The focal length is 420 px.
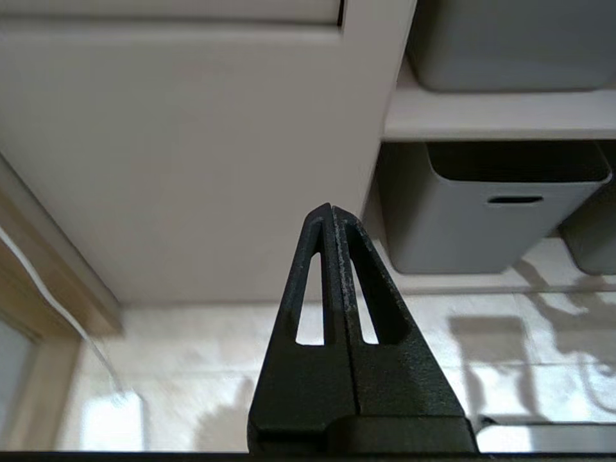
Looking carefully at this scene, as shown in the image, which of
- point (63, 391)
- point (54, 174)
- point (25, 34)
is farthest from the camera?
point (63, 391)

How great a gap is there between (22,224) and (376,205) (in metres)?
0.666

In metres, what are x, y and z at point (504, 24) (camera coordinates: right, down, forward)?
(0.196, -0.208, 0.425)

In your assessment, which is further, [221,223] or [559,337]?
[559,337]

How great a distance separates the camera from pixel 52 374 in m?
0.687

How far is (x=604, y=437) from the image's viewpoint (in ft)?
1.624

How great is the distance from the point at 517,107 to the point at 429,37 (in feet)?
0.451

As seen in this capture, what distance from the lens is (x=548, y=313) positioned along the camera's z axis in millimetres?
857

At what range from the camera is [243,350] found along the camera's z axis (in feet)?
2.595

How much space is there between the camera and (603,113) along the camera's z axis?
0.502m

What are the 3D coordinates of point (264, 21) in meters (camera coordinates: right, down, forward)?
(-0.038, -0.177, 0.353)

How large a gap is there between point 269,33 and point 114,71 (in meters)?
0.145

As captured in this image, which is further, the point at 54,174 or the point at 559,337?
the point at 559,337

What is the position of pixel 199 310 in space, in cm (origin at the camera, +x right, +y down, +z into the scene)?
(-21.9, 15.8, 82.6)

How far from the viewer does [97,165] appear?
46.7 centimetres

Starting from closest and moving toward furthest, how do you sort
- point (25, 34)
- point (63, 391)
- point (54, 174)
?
point (25, 34), point (54, 174), point (63, 391)

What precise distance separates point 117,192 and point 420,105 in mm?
381

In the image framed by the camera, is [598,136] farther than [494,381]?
No

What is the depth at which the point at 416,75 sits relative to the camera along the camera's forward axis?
1.698 ft

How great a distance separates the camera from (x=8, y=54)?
348 mm

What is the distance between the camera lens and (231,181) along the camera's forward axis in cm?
50.7

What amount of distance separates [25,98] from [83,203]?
0.542 feet

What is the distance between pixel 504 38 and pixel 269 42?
25.5 centimetres
